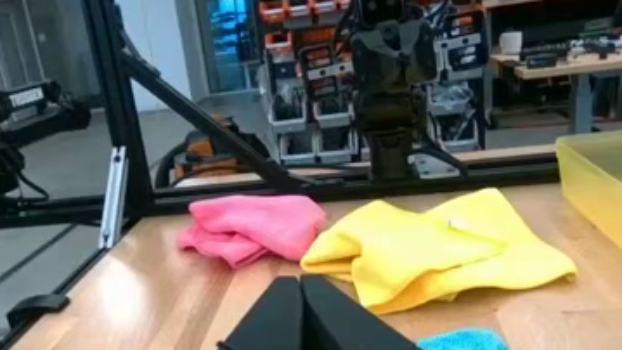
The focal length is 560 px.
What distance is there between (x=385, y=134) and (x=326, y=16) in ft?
4.826

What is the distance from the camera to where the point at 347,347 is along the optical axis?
74 mm

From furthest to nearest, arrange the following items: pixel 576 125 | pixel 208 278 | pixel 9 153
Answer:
pixel 576 125 → pixel 9 153 → pixel 208 278

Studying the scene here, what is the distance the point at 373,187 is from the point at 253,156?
0.161 metres

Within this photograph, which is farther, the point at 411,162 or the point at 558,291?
the point at 411,162

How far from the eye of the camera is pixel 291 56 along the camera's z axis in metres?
2.172

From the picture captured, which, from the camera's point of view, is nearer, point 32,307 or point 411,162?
point 32,307

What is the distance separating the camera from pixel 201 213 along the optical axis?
65.7 cm

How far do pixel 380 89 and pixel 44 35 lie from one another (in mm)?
4878

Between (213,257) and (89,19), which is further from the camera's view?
(89,19)

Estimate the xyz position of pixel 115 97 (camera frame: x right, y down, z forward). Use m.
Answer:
(-0.255, -0.101, 0.713)

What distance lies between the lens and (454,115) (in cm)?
191.0

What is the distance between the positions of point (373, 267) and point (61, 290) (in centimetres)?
33.2

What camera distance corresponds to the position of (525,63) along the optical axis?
83.02 inches

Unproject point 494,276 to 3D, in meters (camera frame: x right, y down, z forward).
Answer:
(0.155, 0.087, 0.501)

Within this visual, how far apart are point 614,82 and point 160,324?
255.2cm

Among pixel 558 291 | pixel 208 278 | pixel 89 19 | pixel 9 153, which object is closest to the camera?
pixel 558 291

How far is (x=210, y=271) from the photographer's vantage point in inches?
22.78

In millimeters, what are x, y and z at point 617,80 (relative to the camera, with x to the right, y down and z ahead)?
(1253, -386, 2511)

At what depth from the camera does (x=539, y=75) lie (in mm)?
2007

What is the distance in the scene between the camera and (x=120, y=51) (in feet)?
2.315

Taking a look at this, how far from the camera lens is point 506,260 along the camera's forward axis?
530 millimetres

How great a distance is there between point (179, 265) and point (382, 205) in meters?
0.226
